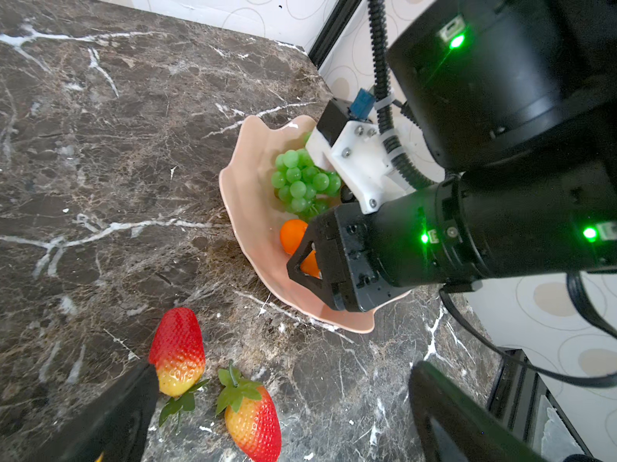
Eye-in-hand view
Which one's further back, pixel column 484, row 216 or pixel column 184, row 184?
pixel column 184, row 184
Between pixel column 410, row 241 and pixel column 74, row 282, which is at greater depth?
pixel column 74, row 282
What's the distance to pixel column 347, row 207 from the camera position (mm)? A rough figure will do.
174
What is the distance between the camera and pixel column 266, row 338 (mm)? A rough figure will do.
255
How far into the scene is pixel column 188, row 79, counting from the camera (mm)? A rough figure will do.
348
